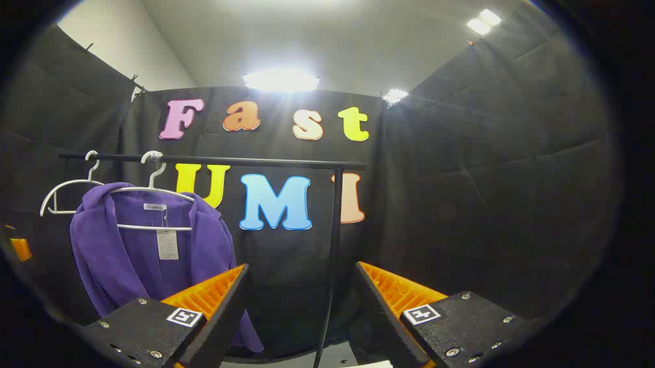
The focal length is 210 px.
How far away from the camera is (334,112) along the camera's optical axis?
1.240 metres

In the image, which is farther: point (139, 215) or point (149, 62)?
point (149, 62)

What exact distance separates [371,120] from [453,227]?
920 mm

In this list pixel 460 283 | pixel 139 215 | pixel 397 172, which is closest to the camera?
pixel 139 215

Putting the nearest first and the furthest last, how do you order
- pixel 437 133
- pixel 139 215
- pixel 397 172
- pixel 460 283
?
pixel 139 215
pixel 460 283
pixel 437 133
pixel 397 172

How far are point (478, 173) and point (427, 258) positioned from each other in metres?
0.429

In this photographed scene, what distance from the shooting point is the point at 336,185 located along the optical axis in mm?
410

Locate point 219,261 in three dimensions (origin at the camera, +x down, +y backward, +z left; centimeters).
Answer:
(20.5, -39.3, 23.9)

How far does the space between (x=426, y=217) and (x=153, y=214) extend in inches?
37.17

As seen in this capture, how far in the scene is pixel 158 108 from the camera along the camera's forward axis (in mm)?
942

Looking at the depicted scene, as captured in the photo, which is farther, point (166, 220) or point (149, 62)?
point (149, 62)

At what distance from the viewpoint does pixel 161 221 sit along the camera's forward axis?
34.2 cm

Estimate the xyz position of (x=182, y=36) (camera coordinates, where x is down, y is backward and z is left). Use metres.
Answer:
(-1.819, -1.251, 1.508)

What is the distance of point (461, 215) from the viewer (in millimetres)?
632

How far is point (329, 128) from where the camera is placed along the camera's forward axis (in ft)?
3.912

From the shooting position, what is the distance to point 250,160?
1.229 feet

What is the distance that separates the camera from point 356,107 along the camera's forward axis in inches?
50.77

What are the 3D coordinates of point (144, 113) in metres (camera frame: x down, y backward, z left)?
(-0.530, -0.899, 1.215)

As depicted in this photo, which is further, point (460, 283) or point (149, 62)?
point (149, 62)

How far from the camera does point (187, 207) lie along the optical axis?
0.398 meters

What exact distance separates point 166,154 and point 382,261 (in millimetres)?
1381

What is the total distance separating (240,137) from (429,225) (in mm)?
1068

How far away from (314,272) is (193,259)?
0.680m
